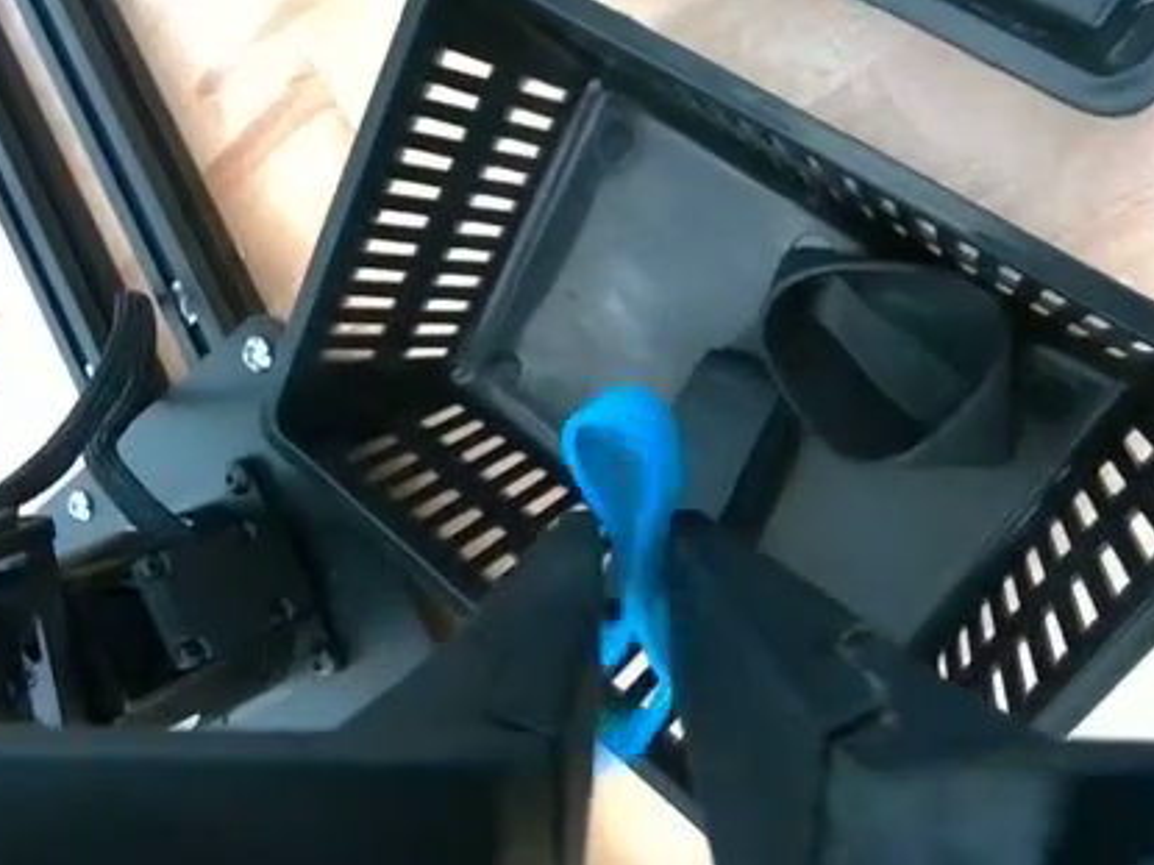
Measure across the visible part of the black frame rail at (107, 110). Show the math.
Actual size: about 2.7 cm
Opposite edges: (77, 125), (157, 88)
Size in the image = sqrt((157 - 77)^2 + (125 - 88)^2) = 88 px
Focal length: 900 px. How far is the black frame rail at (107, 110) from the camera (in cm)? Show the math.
Depth = focal length * actual size / size in the image = 900 * 2.7 / 88 = 27.6 cm
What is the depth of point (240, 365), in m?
0.248
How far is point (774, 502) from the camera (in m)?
0.194
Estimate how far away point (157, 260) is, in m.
0.272
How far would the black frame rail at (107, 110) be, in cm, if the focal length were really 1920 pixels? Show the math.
Depth = focal length * actual size / size in the image = 1920 * 2.7 / 88 = 58.9 cm
